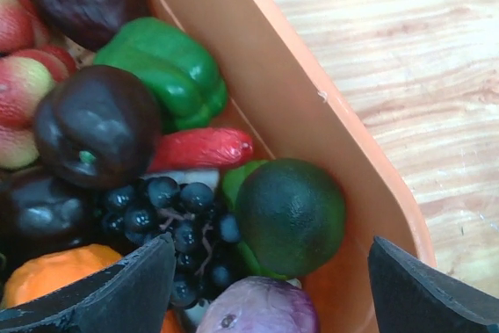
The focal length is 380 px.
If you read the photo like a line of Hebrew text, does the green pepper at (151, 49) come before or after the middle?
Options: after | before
after
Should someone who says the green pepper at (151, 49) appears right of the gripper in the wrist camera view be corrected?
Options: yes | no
yes
